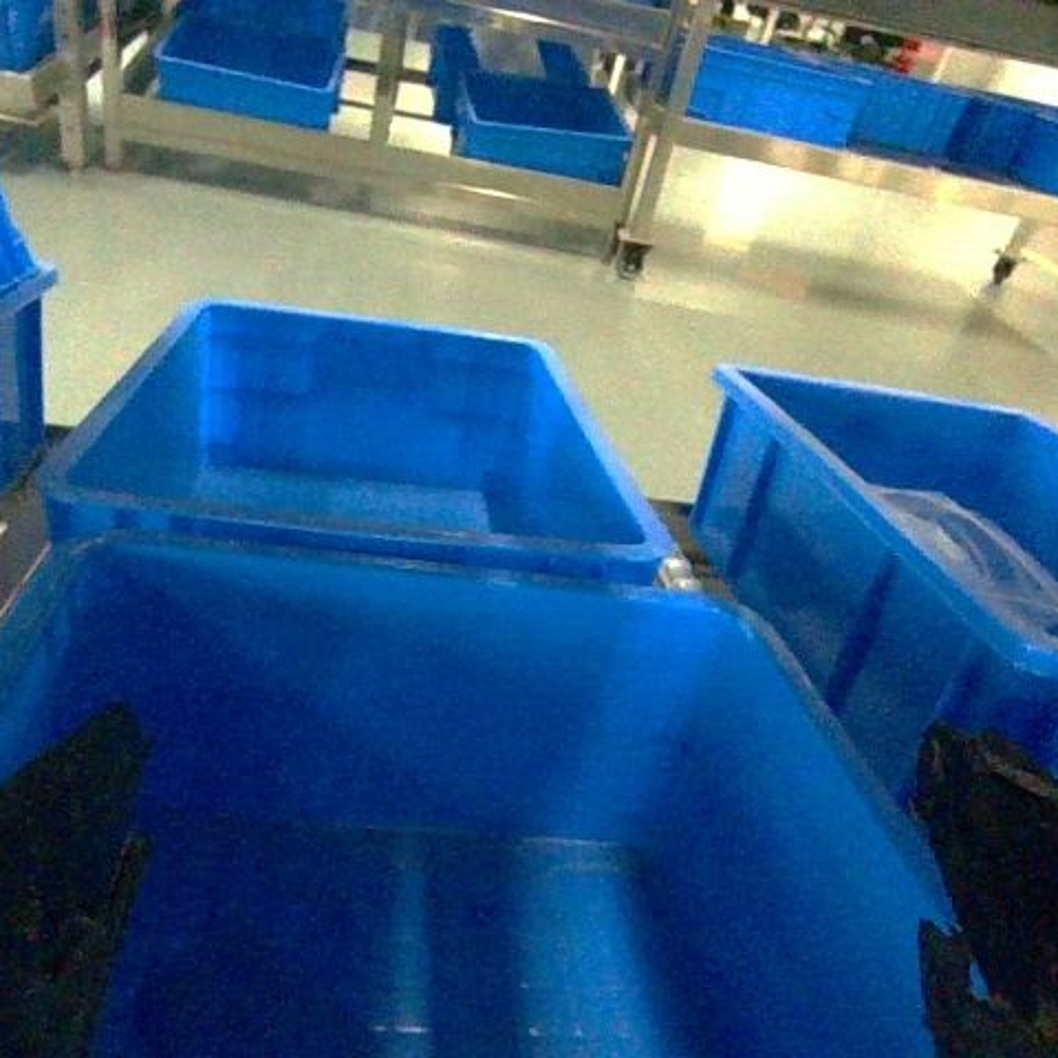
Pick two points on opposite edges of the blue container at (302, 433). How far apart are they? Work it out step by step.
Real span ≈ 31.9 cm
Endpoints: (89, 417), (618, 457)
Apparent span = √((618 - 89)² + (457 - 417)²) = 531 px
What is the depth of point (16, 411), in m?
0.72
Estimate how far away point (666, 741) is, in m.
0.45
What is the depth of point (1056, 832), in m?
0.08
